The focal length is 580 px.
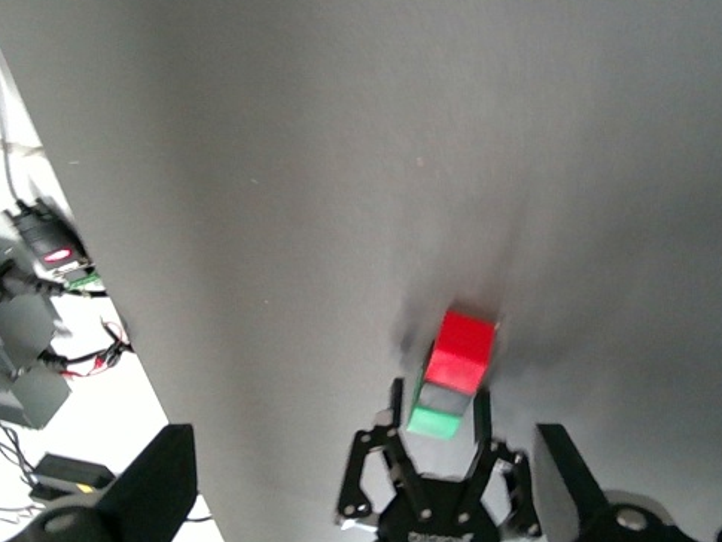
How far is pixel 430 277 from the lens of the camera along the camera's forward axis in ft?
1.219

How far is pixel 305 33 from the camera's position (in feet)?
0.916

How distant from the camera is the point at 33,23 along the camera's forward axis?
0.322m

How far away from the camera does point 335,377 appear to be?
1.586 ft

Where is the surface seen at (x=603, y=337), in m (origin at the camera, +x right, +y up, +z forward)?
(0.156, -0.043, 0.365)

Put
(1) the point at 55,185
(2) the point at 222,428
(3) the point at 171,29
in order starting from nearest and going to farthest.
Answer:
(3) the point at 171,29 → (1) the point at 55,185 → (2) the point at 222,428

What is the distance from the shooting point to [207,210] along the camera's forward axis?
388mm

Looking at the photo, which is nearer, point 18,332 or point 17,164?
point 17,164

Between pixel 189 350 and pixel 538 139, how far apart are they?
364mm

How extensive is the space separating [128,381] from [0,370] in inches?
4.37

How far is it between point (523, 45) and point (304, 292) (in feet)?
0.766

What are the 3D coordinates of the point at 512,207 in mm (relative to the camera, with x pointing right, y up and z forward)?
(85, 35, 316)

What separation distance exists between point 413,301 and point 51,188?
0.891ft

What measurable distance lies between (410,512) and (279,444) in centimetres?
28.5

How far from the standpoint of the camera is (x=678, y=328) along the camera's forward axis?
0.342 meters

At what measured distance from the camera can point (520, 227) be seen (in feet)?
1.062

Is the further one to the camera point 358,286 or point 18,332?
point 18,332

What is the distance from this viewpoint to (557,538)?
0.407ft

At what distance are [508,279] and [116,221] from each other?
278 mm

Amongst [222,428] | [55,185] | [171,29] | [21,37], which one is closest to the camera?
[171,29]

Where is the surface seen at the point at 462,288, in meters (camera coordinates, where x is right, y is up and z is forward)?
(0.065, -0.011, 0.370)

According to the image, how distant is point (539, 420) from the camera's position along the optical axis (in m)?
0.445

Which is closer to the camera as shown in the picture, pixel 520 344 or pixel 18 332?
pixel 520 344
